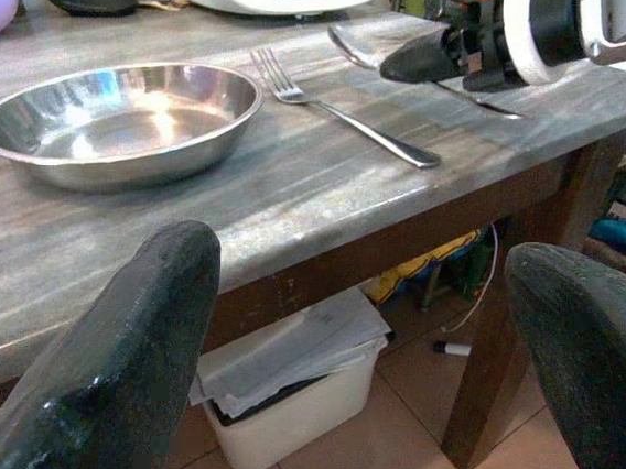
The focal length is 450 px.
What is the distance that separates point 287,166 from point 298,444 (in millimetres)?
721

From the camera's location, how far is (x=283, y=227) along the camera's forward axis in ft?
0.728

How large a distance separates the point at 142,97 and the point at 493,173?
0.245 meters

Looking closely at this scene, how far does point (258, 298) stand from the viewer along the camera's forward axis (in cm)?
23.7

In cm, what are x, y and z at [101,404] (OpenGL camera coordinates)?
(-2.6, -2.1, -5.7)

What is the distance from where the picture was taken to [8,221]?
8.95 inches

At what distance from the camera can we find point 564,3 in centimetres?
21.3

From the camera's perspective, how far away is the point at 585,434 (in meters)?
0.072

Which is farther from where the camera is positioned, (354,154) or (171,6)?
(171,6)

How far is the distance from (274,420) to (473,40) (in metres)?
0.654

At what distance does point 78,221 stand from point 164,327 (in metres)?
0.182

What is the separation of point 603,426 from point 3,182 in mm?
296

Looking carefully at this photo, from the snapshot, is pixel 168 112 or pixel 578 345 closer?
pixel 578 345

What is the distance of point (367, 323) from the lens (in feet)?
2.499

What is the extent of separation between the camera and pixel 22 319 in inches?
6.93

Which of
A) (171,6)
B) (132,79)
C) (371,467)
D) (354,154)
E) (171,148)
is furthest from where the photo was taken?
(371,467)

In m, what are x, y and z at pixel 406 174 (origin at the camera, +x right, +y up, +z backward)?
(0.055, 0.035, -0.258)

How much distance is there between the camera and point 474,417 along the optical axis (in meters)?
0.719

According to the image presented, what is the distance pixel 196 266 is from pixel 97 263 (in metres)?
0.136

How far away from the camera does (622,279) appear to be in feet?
0.239

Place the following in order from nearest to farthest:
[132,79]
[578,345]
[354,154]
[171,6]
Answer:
[578,345] < [354,154] < [132,79] < [171,6]

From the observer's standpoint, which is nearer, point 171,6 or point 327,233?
point 327,233

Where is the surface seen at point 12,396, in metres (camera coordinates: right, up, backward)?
(-0.038, -0.021, -0.058)
